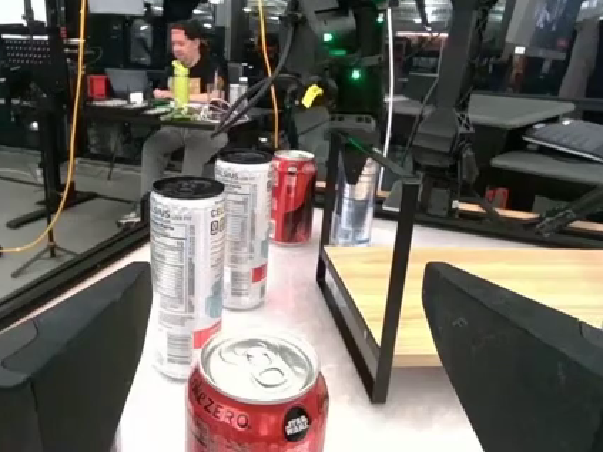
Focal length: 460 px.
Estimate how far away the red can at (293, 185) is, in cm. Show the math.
Actual span ≈ 13.2 cm
Edge pixels: (292, 244), (295, 150)
Span in the image = √((295 - 292)² + (244 - 150)²) = 94 px
Depth = focal length · actual span / span in the image = 460 · 13.2 / 94 = 64.6 cm
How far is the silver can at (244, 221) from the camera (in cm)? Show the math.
Actual span ≈ 16.2 cm
Edge pixels: (244, 150), (244, 308)
Span in the image = 308 - 150 = 158 px
Depth = focal length · actual span / span in the image = 460 · 16.2 / 158 = 47.2 cm
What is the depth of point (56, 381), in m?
0.064
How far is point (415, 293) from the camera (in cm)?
42.9
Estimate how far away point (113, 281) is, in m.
0.092
